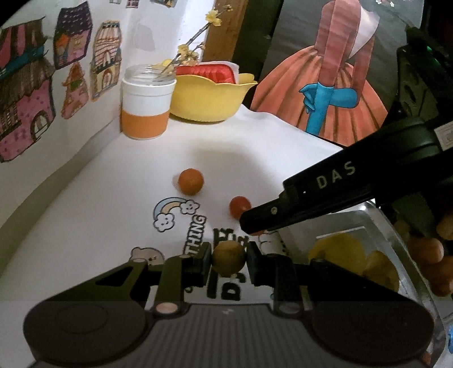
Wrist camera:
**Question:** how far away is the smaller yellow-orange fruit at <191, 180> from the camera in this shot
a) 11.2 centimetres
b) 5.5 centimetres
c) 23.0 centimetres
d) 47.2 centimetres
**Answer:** c

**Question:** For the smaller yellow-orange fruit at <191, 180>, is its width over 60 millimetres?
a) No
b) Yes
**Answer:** a

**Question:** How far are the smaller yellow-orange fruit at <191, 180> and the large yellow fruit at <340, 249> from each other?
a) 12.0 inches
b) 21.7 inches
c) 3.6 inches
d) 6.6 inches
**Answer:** d

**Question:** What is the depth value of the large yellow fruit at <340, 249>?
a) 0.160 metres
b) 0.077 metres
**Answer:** a

